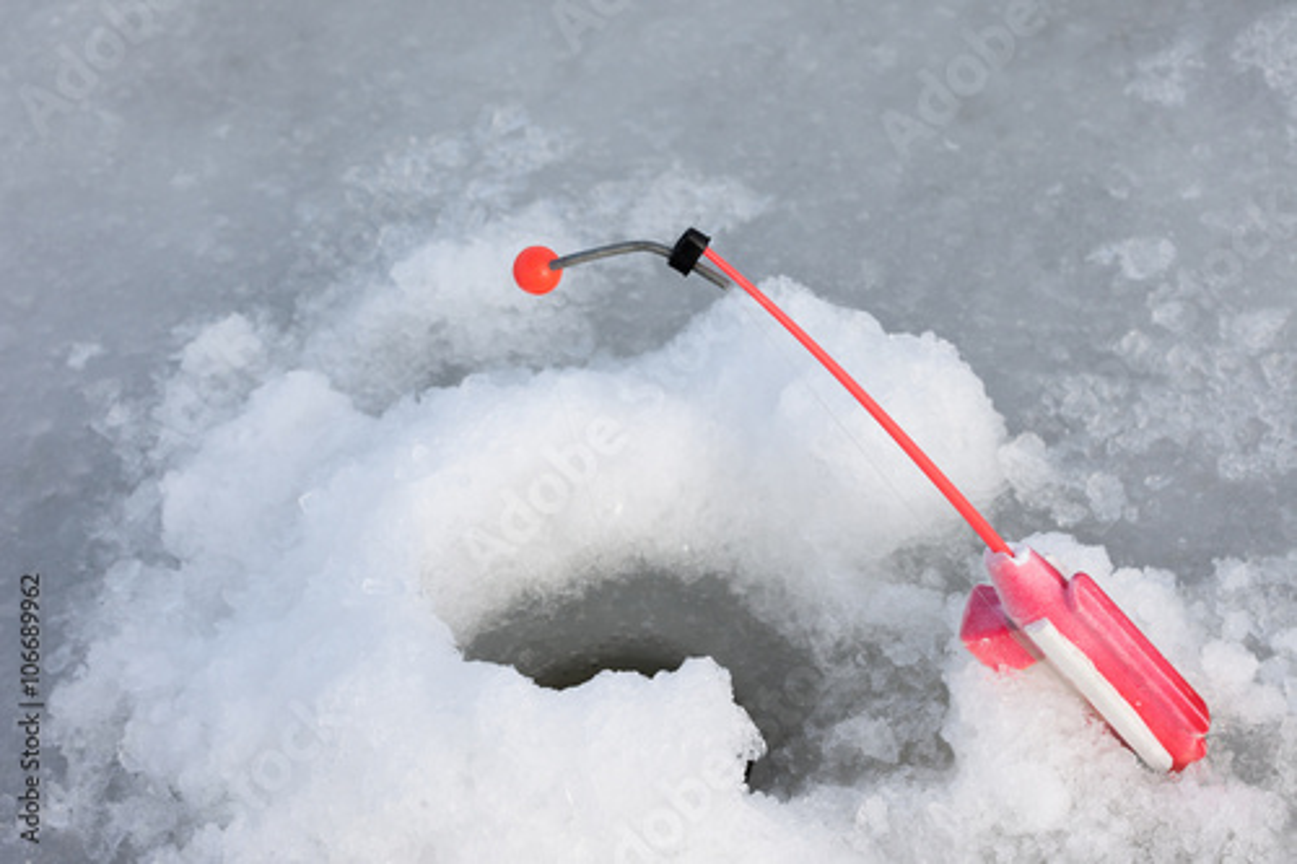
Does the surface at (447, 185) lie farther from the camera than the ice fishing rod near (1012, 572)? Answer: yes
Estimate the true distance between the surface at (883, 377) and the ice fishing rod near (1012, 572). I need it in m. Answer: around 0.122 meters
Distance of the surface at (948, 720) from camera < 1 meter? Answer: yes
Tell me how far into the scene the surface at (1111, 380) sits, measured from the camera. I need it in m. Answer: around 0.784 meters
